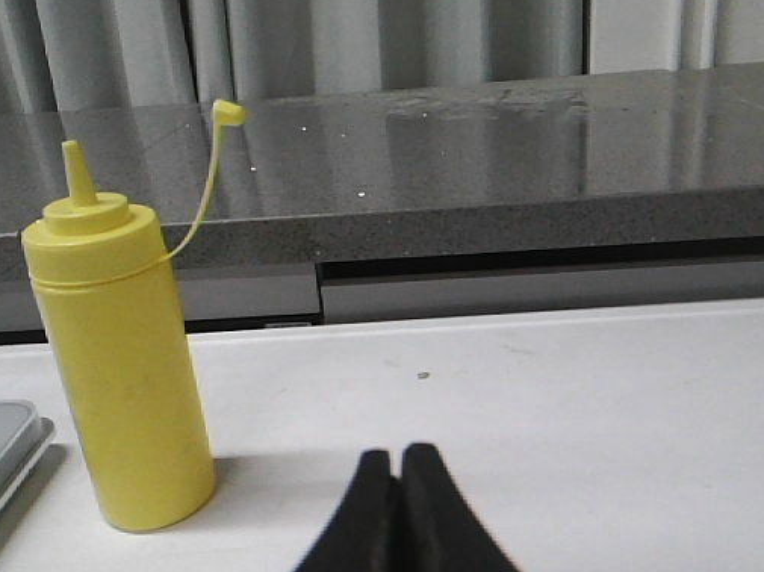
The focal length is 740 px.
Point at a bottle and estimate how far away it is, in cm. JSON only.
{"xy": [97, 258], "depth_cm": 33.5}
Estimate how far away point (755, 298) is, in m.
0.596
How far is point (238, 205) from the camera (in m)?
0.619
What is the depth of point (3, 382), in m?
0.570
